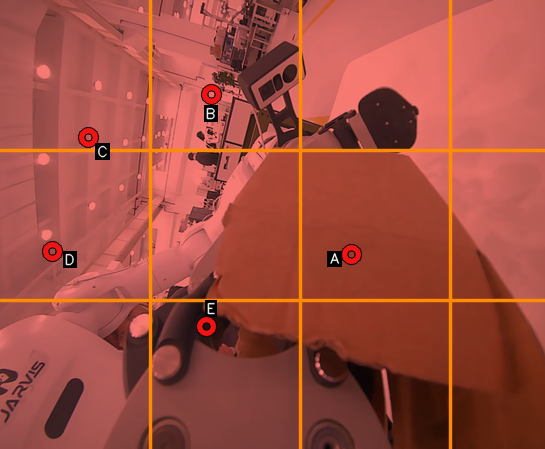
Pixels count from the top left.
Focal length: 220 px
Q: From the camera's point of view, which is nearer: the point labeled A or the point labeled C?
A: It looks like the point labeled A is nearer.
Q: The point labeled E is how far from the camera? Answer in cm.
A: It's about 7 centimetres away.
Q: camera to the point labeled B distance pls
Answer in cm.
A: Around 639 centimetres.
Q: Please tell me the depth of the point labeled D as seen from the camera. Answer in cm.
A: Looks like 419 centimetres.
